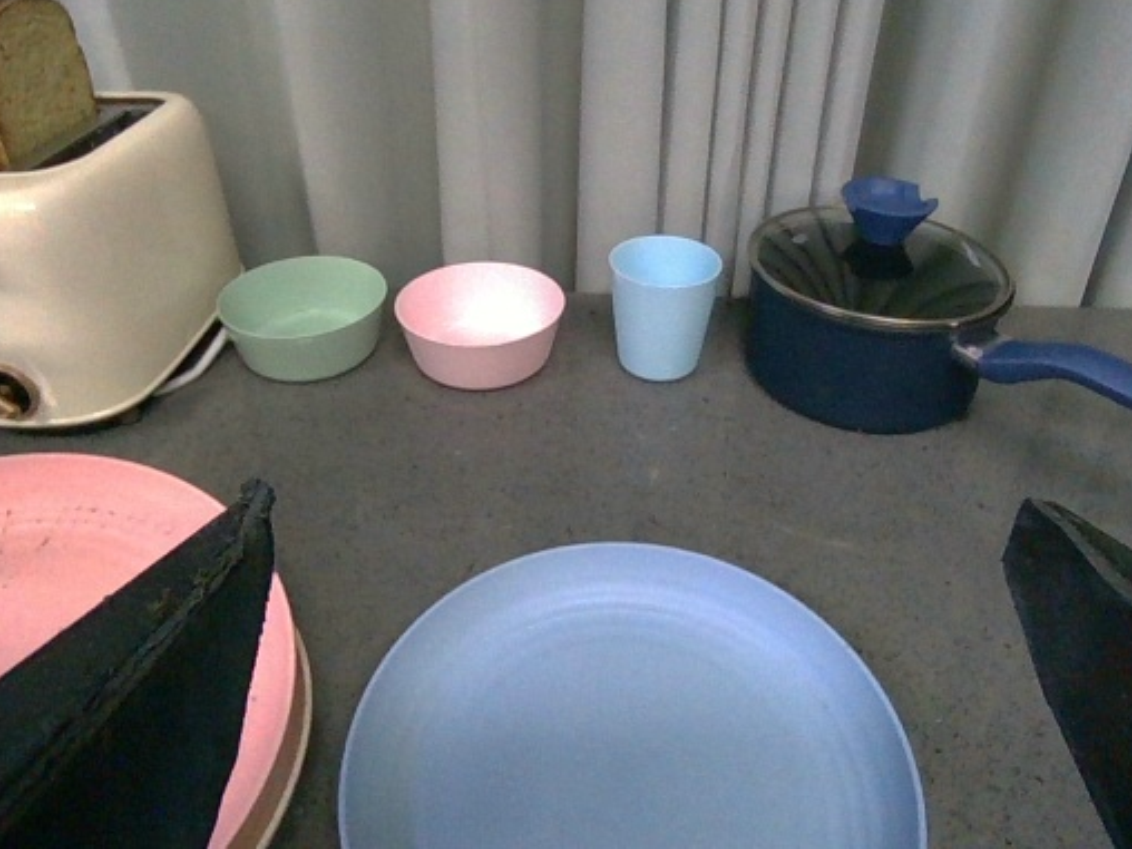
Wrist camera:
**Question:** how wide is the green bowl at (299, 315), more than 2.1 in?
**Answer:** yes

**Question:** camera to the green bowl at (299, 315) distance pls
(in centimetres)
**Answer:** 66.4 cm

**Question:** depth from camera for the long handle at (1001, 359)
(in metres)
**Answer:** 0.508 m

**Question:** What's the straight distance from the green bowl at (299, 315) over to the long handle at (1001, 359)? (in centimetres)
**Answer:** 47.6 cm

